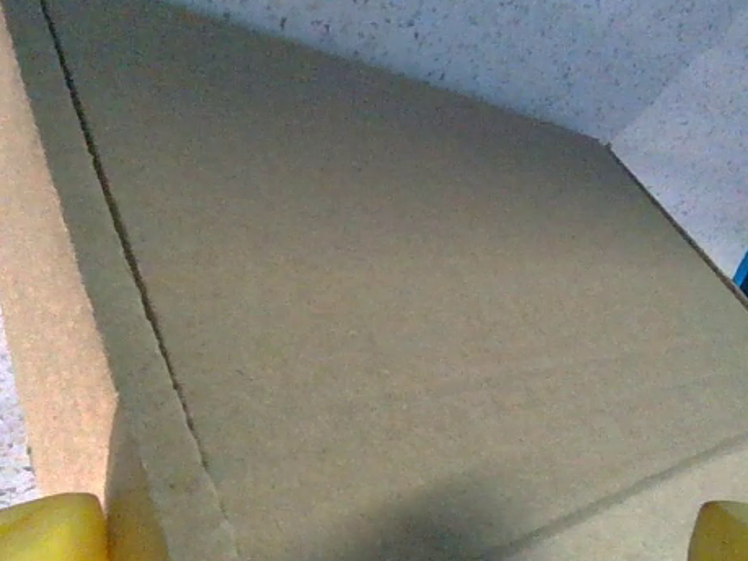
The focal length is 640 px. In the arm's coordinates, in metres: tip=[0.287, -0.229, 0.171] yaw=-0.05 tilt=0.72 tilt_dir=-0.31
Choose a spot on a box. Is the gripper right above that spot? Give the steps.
Box: pixel (406, 282)
Where the gripper would land: (361, 492)
Offset right in the image: about 0.043 m
Offset up in the image: about -0.002 m
Image right, in the arm's axes = (cos(yaw), sin(yaw)) = (cos(-0.05), sin(-0.05)) = (0.999, -0.050)
Image up, in the arm's axes = (-sin(yaw), cos(yaw)) = (0.050, 0.999)
Move = offset right * image right + offset up * image up = 0.043 * (0.999, -0.050) + (-0.002) * (0.050, 0.999) = (0.043, -0.004) m
New position = tip + move = (0.287, -0.229) + (0.043, -0.004) = (0.330, -0.233) m
Distance to move = sqrt(0.043^2 + (-0.004)^2) = 0.043 m
Lined up (within 0.02 m)? 0.043 >= 0.02, so no
